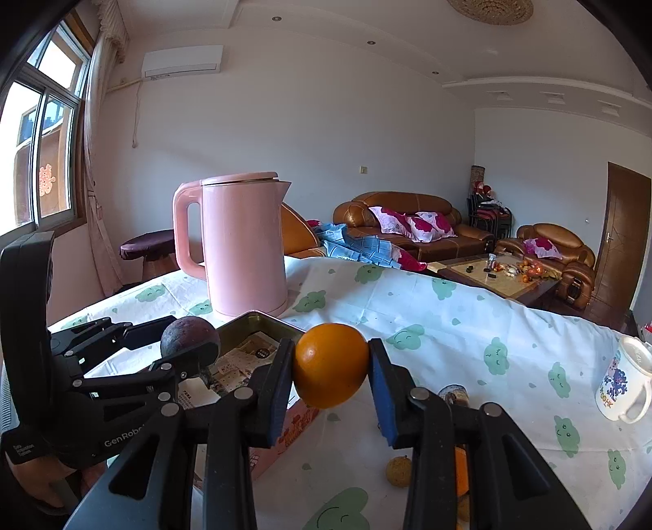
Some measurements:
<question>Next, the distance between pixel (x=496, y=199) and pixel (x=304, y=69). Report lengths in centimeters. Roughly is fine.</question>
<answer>about 362 cm</answer>
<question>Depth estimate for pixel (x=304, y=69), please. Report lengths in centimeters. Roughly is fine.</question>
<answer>about 201 cm</answer>
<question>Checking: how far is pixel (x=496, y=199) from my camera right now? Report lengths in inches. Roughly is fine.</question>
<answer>about 137 in</answer>
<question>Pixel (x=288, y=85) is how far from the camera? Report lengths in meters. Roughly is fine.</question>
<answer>about 2.03 m</answer>
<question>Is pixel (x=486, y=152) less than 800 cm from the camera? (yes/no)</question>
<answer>yes</answer>
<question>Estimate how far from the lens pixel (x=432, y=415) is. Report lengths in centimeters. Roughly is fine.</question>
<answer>about 6 cm</answer>
